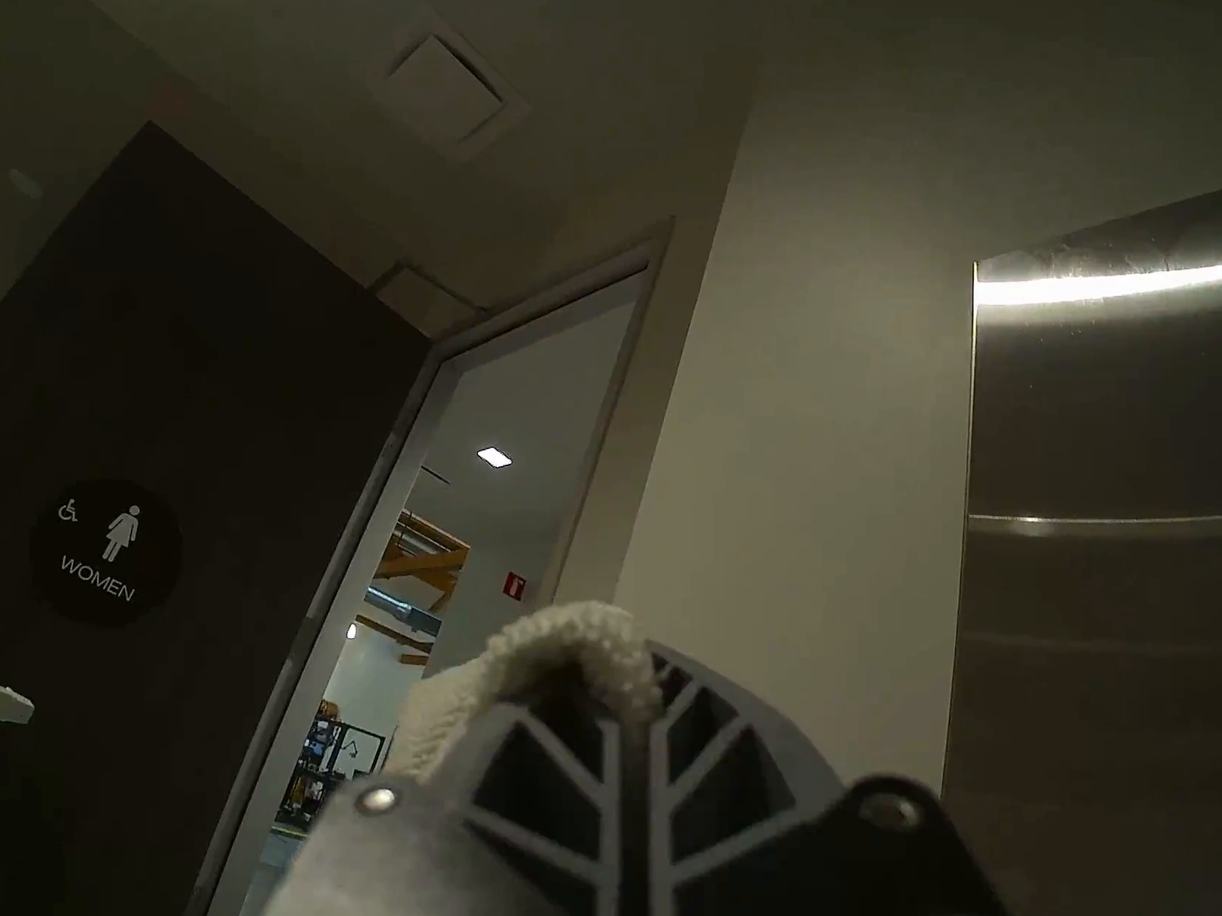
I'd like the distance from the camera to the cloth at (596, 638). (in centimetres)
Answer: about 9.2 centimetres
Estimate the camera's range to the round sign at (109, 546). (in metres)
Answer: about 1.368 metres
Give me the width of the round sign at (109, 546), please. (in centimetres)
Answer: about 29.5 centimetres
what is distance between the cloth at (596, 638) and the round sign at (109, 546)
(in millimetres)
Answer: about 1671 millimetres
